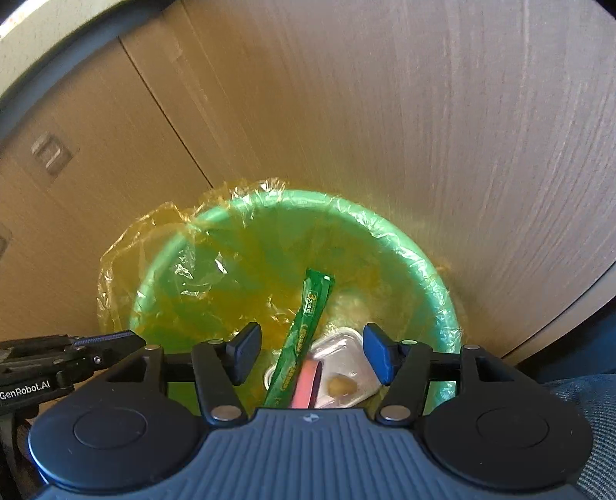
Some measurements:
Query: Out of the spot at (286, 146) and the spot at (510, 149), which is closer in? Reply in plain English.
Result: Measured from the camera, the closer of the spot at (286, 146) and the spot at (510, 149) is the spot at (510, 149).
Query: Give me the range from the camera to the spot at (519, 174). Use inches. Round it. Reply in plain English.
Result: Seen from the camera, the spot at (519, 174) lies at a depth of 5 inches.
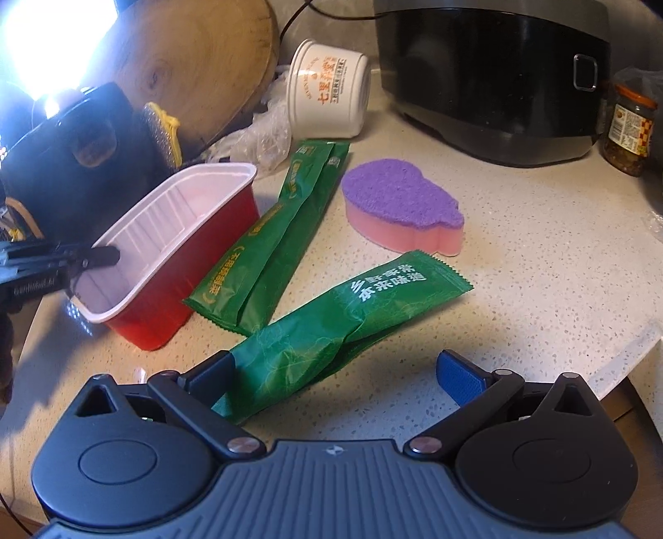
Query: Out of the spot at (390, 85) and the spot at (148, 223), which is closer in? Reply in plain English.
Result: Measured from the camera, the closer of the spot at (390, 85) and the spot at (148, 223) is the spot at (148, 223).
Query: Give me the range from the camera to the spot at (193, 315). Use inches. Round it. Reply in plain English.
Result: Seen from the camera, the spot at (193, 315) lies at a depth of 8 inches.
